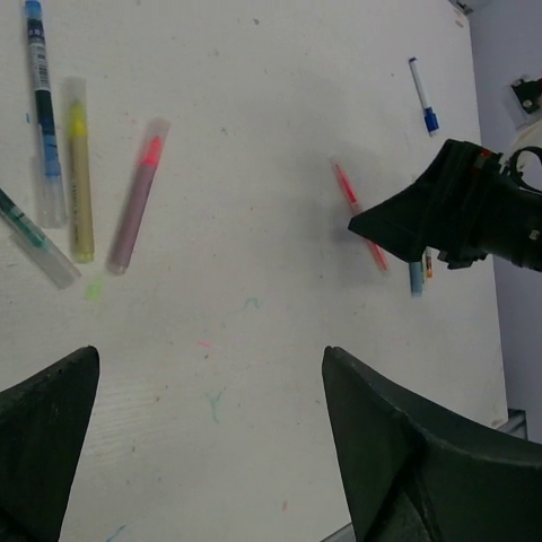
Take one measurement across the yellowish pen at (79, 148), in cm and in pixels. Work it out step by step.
Actual size ≈ 12.3 cm
Endpoints: (76, 78), (84, 262)
Size in pixels = √((84 - 76)² + (262 - 78)²) = 184 px
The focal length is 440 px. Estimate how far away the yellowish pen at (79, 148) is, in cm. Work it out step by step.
Distance = focal length · actual size / size in pixels = 440 · 12.3 / 184 = 29.4 cm
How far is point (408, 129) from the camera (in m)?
0.582
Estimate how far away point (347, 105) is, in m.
0.493
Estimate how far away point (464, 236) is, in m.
0.347
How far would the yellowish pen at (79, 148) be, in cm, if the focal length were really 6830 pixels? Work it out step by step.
Distance = focal length · actual size / size in pixels = 6830 · 12.3 / 184 = 456.6 cm
